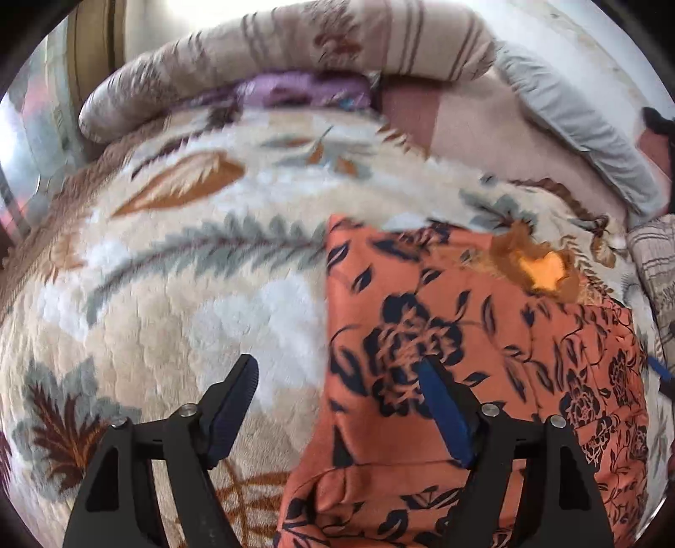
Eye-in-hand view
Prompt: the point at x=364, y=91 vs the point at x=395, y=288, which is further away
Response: point at x=364, y=91

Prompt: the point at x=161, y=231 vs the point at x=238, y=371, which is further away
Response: point at x=161, y=231

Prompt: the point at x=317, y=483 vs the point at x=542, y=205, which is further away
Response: point at x=542, y=205

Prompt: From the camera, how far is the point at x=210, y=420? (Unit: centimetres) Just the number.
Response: 6.6

